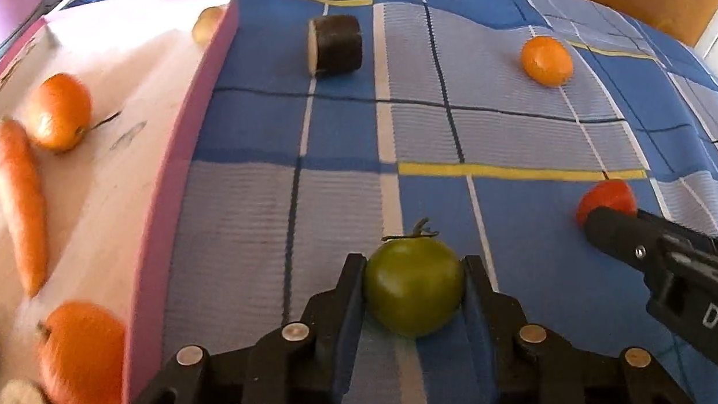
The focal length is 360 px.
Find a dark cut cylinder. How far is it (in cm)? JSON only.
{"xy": [334, 44], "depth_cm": 17.7}
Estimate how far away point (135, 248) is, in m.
0.11
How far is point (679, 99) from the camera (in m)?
0.27
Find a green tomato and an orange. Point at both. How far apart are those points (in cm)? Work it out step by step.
Green tomato: at (413, 293), depth ≈ 10.2 cm
Orange: at (548, 61), depth ≈ 22.3 cm
Difference in the image plane ≈ 14.5 cm
Depth difference = 22.3 − 10.2 = 12.1 cm
Total distance = √(difference in the image plane² + depth difference²) = √(14.5² + 12.1²) = 18.9 cm
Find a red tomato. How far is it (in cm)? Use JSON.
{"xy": [606, 199], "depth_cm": 14.8}
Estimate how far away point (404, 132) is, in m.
0.18
